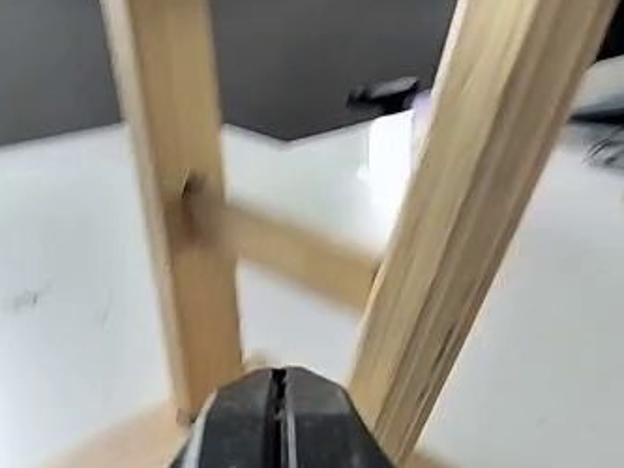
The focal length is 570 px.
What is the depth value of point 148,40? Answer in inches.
8.6 inches.

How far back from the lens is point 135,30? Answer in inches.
8.6 inches.

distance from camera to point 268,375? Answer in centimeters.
8.8 centimeters.

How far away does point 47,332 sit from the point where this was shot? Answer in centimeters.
38.4 centimeters.

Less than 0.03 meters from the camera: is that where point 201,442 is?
No.

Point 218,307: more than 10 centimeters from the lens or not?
Yes.

